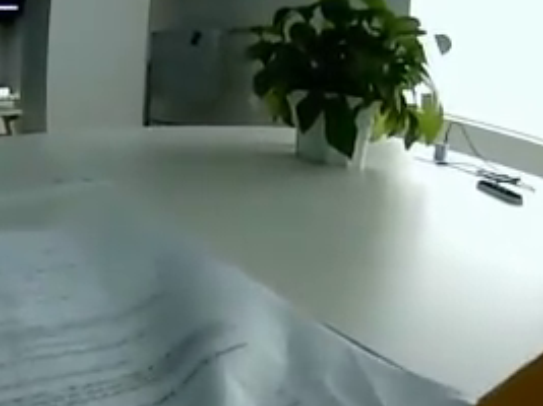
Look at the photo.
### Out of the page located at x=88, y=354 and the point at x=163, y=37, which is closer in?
The page located at x=88, y=354.

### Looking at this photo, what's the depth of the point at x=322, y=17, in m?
0.74m.

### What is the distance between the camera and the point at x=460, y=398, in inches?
6in.

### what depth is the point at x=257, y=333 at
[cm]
18cm.

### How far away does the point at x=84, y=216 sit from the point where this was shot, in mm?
345mm.

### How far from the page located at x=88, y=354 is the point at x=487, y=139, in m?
2.23m.

